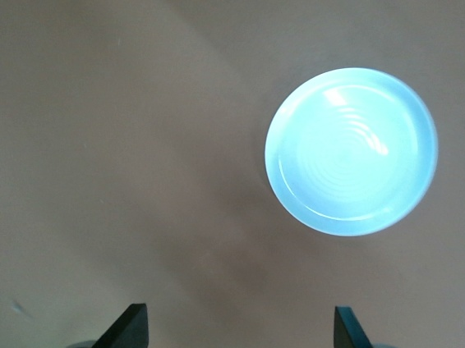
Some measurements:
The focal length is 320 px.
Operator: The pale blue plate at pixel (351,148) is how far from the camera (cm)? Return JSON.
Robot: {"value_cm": 36.5}
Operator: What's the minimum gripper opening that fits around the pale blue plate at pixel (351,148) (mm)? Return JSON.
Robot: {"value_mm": 187}
